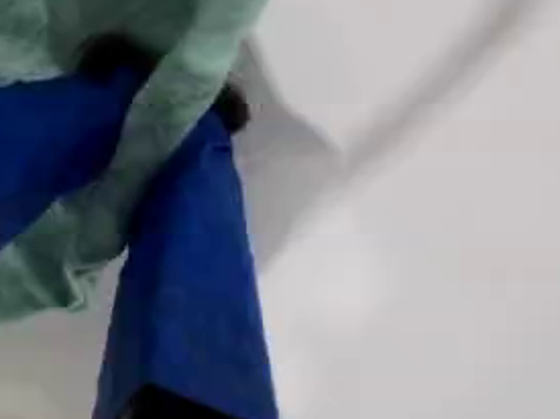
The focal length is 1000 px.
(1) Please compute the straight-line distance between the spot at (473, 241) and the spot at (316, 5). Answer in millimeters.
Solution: 60
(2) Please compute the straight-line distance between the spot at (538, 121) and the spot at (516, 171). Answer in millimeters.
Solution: 11
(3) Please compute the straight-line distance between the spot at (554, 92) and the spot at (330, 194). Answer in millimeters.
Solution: 46
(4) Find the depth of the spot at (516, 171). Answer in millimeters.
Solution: 200
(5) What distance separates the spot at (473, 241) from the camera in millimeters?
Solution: 209
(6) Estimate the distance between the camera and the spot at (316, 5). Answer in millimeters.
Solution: 181
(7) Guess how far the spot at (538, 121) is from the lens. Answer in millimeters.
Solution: 193
